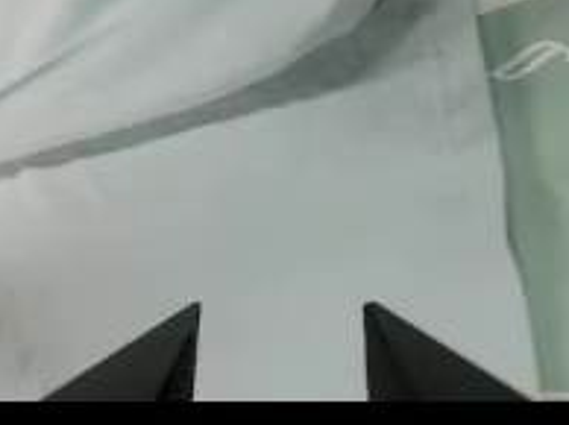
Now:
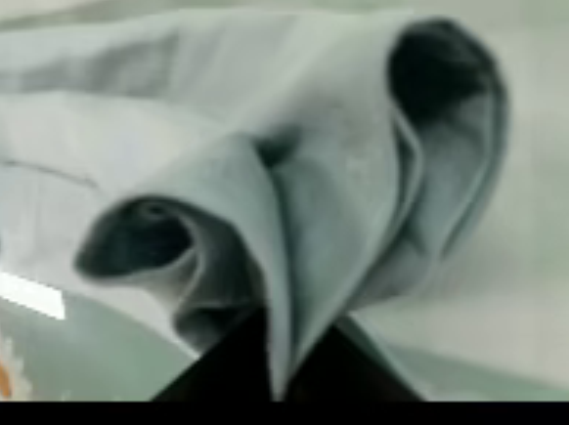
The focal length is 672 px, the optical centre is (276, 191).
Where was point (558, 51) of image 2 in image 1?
out of view
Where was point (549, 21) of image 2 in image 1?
out of view
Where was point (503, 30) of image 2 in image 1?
out of view
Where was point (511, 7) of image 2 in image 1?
out of view
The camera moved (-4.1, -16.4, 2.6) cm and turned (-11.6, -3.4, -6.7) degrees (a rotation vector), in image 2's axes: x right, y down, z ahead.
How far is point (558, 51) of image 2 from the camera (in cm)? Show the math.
In image 1: out of view, so can't triangulate
Depth ≈ 19.6 cm
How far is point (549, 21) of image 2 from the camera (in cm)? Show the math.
In image 1: out of view, so can't triangulate
Depth ≈ 19.4 cm
